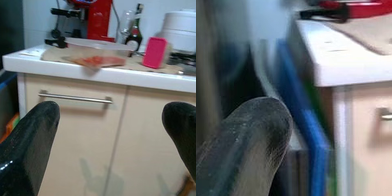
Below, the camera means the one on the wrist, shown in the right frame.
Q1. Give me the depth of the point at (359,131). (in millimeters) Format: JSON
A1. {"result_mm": 524}

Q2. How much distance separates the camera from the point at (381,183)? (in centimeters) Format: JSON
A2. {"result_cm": 57.3}

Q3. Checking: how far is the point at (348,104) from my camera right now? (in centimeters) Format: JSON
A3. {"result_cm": 50.2}

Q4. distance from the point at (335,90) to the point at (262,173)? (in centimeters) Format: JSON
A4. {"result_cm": 41.3}

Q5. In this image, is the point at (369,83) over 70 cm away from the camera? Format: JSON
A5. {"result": false}

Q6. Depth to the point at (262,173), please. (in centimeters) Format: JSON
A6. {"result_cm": 8.3}

